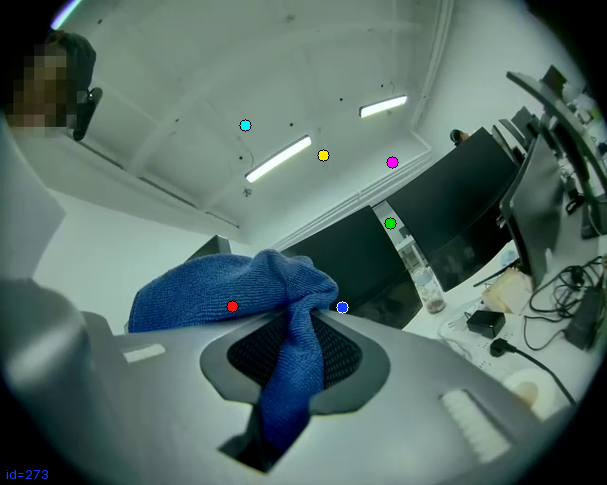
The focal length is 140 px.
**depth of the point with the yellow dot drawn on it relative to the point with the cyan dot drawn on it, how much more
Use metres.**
Behind the point with the cyan dot drawn on it, at a greater camera distance, sits the point with the yellow dot drawn on it, by 1.15 metres.

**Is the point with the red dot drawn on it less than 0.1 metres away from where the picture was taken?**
Yes

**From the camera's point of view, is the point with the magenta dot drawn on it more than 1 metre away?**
Yes

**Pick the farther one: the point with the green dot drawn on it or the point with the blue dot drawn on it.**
Comparing how far the point with the green dot drawn on it and the point with the blue dot drawn on it are from the camera, the farther is the point with the green dot drawn on it.

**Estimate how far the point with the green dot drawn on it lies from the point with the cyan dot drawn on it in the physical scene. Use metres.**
Going straight from the point with the cyan dot drawn on it to the point with the green dot drawn on it covers 3.40 metres.

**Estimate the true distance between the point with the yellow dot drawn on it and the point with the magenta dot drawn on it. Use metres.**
In the real scene, the point with the yellow dot drawn on it and the point with the magenta dot drawn on it are separated by 1.60 metres, point to point.

